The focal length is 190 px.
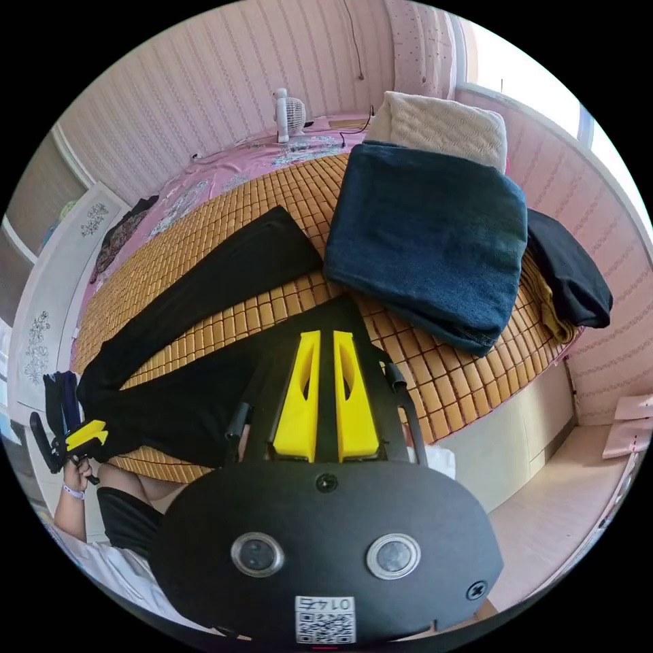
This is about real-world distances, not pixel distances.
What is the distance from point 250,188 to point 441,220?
59.2 cm

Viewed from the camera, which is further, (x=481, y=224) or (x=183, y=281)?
(x=183, y=281)

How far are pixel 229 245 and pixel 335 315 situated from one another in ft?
1.03

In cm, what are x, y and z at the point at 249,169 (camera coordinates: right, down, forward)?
(-32.1, -66.5, 57.8)

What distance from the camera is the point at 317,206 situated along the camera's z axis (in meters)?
0.40

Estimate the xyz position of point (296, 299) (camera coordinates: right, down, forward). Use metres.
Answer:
(-0.050, -0.053, 0.307)

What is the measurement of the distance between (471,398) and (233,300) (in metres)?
0.41

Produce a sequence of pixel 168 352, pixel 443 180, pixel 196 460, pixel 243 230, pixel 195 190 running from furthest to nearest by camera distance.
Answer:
pixel 195 190 → pixel 243 230 → pixel 168 352 → pixel 196 460 → pixel 443 180

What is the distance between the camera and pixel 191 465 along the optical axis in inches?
9.16

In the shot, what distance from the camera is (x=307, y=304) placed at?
301mm

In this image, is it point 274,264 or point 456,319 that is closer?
point 456,319

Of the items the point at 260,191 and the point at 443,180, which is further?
the point at 260,191

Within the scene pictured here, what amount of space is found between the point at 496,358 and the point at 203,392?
473mm

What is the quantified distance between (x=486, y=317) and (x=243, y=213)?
58.2 centimetres

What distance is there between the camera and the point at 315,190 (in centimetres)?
42.4

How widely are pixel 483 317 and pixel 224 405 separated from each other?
38.4 cm

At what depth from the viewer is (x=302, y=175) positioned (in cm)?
47.3

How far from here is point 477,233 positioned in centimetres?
19.4

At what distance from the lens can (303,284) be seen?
316mm

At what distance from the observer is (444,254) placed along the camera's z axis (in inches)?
8.65

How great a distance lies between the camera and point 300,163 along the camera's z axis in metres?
0.52

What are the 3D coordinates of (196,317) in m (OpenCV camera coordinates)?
(-0.257, -0.029, 0.325)

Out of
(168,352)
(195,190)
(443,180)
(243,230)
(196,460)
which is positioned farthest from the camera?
(195,190)
